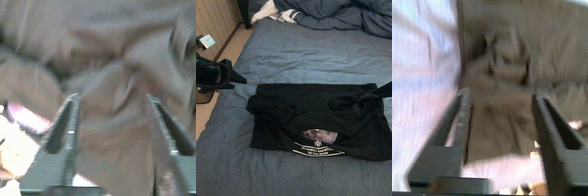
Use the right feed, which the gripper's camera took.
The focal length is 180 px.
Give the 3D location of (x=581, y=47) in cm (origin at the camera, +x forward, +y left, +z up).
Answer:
(34.0, -17.3, 9.6)

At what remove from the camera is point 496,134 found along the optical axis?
0.976 ft

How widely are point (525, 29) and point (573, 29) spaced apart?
10.3 cm

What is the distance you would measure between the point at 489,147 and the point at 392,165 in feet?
0.484

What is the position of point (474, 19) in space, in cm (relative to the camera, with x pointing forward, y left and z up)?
(24.4, 2.1, 10.7)

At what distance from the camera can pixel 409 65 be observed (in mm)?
223

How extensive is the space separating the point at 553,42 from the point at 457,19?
0.177 metres

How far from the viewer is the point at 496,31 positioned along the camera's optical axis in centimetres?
24.3

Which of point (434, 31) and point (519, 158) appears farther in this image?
point (519, 158)

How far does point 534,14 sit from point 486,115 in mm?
182

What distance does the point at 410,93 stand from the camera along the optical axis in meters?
0.230

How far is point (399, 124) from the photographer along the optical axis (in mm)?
236

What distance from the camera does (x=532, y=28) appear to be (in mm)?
296

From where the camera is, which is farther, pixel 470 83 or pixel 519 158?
pixel 519 158

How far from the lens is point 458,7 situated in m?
0.230

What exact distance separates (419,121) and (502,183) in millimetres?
220

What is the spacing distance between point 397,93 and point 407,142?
7.2cm

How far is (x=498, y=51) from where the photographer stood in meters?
0.231

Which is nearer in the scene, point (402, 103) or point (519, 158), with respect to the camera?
point (402, 103)

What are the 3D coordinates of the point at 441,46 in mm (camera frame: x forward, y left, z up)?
(236, 65, 68)

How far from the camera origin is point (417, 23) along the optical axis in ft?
0.712
